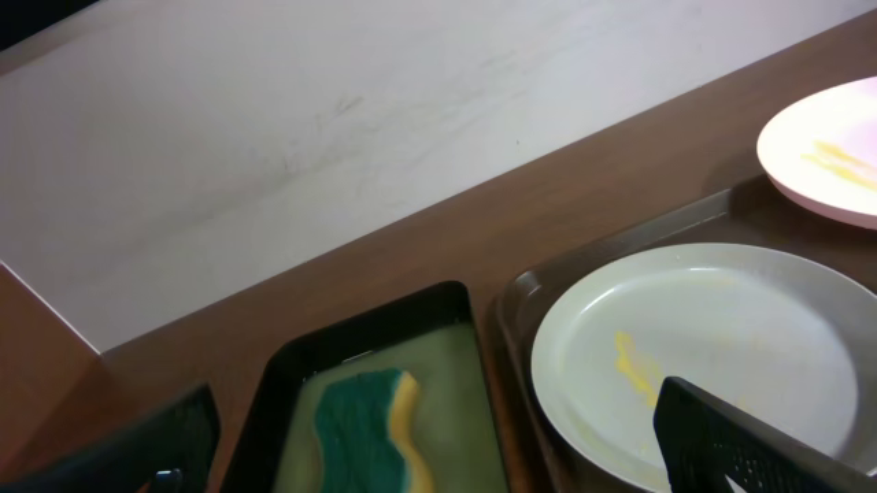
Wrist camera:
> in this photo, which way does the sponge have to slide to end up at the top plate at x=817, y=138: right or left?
right
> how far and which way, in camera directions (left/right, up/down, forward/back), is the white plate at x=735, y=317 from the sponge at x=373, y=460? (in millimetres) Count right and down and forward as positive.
+228, -83, +18
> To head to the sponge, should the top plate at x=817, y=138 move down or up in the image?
down
